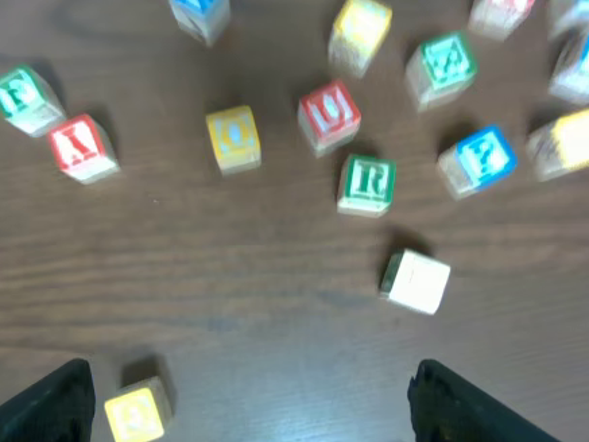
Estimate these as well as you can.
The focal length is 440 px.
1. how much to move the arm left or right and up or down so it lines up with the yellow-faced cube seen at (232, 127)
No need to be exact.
left by 1 cm, up by 1 cm
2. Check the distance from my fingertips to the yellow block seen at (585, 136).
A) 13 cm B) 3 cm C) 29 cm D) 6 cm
C)
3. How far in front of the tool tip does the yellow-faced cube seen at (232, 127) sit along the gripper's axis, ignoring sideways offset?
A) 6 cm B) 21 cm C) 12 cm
B)
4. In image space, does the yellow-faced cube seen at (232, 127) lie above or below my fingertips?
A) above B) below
A)
